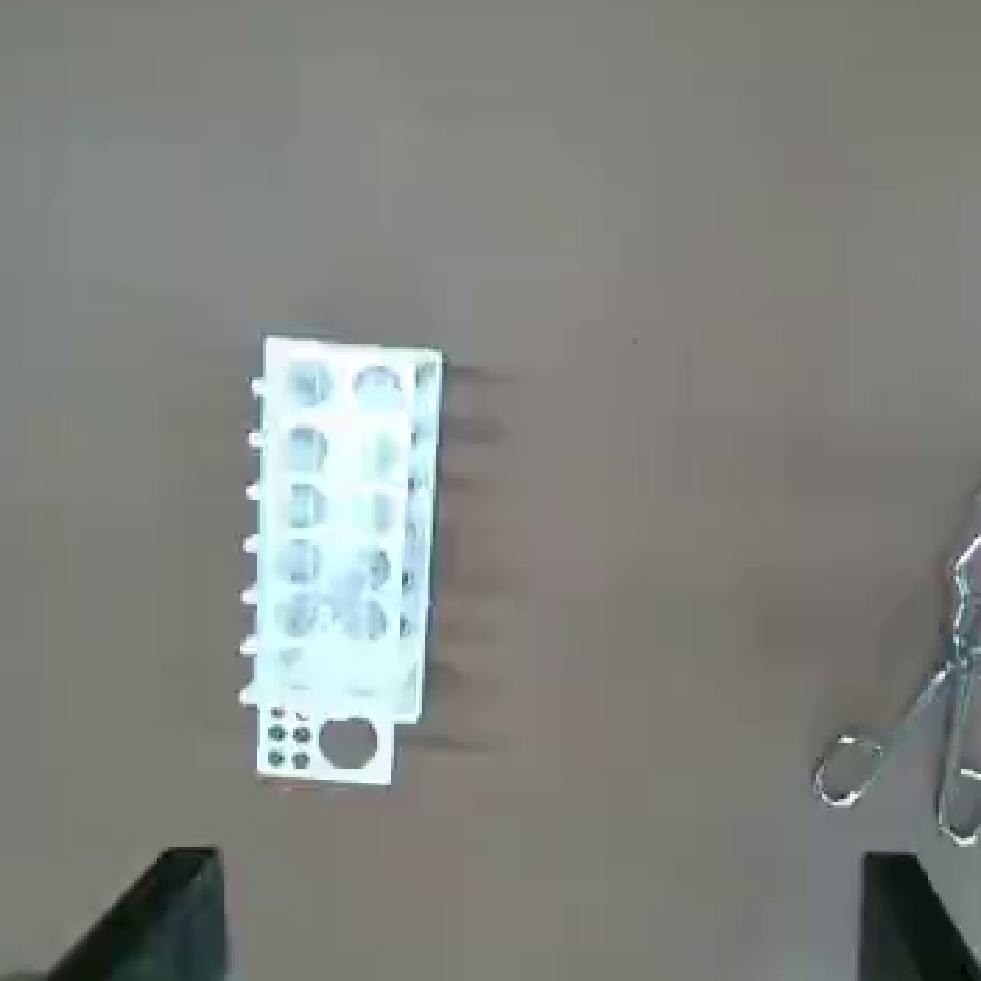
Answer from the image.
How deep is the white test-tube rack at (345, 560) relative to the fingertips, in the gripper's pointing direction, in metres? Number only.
0.38
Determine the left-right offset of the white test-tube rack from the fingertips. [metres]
0.13 left
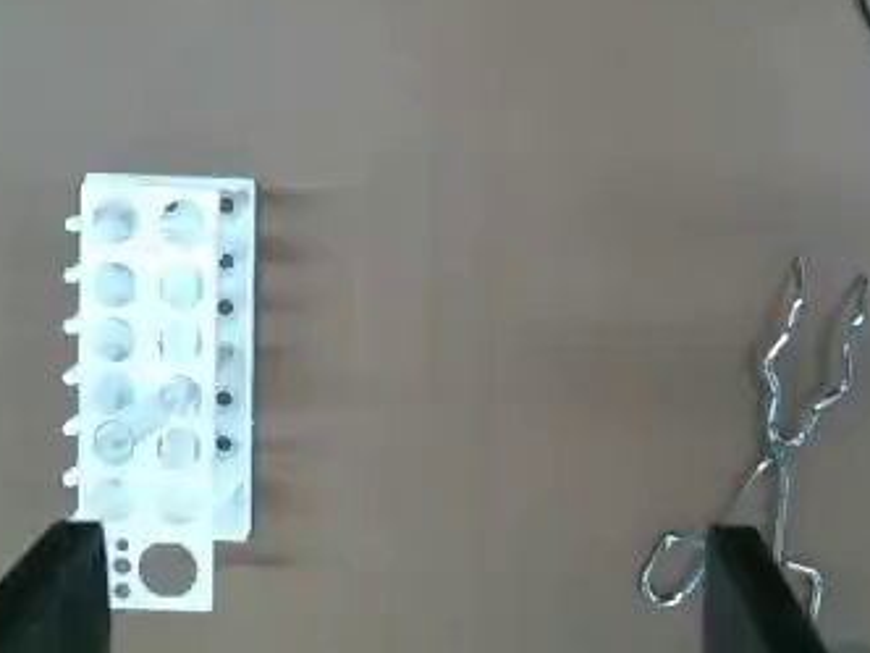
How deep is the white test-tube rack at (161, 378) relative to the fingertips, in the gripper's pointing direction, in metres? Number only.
0.35
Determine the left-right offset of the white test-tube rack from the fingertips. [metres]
0.15 left
